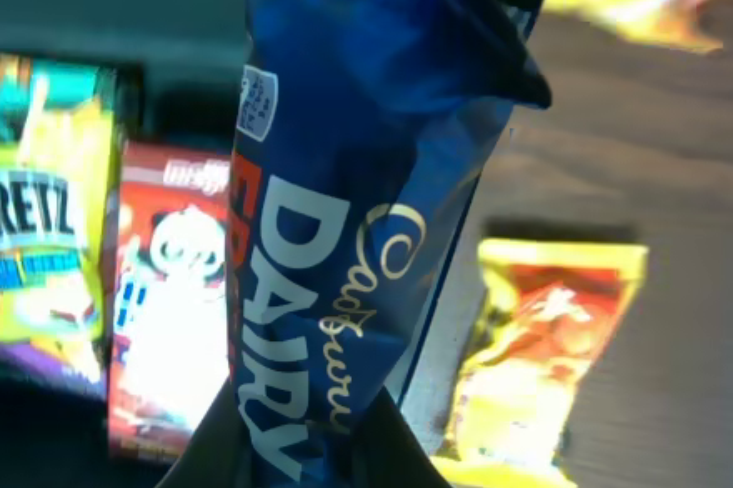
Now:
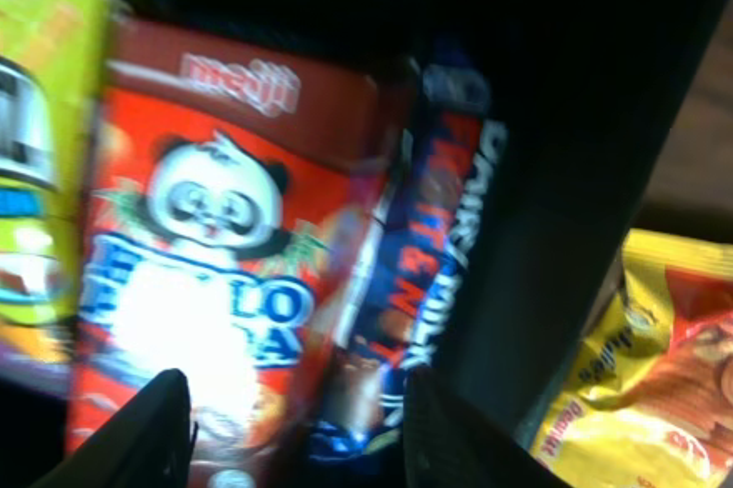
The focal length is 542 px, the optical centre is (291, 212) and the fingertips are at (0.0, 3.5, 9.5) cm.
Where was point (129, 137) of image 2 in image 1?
[137, 214]
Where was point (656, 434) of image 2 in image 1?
[522, 378]
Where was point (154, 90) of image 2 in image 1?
[150, 183]
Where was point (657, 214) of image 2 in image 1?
[501, 226]
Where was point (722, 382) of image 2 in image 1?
[555, 334]
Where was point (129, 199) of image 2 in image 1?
[139, 252]
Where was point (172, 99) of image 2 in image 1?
[162, 187]
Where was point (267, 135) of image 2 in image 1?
[218, 203]
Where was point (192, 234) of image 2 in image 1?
[178, 269]
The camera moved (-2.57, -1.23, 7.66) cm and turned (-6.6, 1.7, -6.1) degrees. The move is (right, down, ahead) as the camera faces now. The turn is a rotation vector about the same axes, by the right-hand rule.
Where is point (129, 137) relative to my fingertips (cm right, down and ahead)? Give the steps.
In image 1: (137, 214)
Lens distortion: small
Corrected for the turn = (137, 214) rotated by (6.6, -1.7, 6.1) degrees = (122, 134)
Shift in x = 122 - 129 = -7 px, too small to triangulate
Depth by eye ≈ 12.5 cm
Right of the camera = (x - centre x) · depth / focal length = (129 - 291) · 12.5 / 542 = -3.7 cm
Down from the camera = (y - centre y) · depth / focal length = (137 - 212) · 12.5 / 542 = -1.7 cm
From the fingertips = (right, down, depth) - fingertips = (-3.7, -1.7, 12.5) - (0.0, 3.5, 9.5) = (-3.7, -5.2, 3.0) cm
Between the fingers? no
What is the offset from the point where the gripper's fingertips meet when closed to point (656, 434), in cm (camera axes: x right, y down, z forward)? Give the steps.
In image 1: (522, 378)
Lens distortion: small
Corrected for the turn = (522, 378) rotated by (6.6, -1.7, 6.1) degrees = (482, 332)
Shift in x = 482 - 656 = -174 px
Pixels from centre = 482 - 291 = 191 px
Depth = (focal length · move right - pixels from centre · move ahead) / shift = (542 · (-2.57) - 191 · 7.66) / (-174) = (-1392.94 - 1463.06) / (-174) = -2856 / (-174) = 16.4 cm
Right of the camera ≈ 11.2 cm
Down from the camera ≈ 6.8 cm
From the fingertips = (right, down, depth) - fingertips = (11.2, 6.8, 16.4) - (0.0, 3.5, 9.5) = (11.2, 3.3, 6.9) cm
Between the fingers? no
